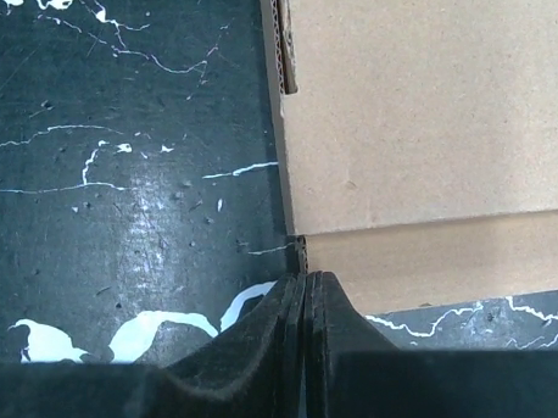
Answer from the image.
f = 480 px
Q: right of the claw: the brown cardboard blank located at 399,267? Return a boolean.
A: True
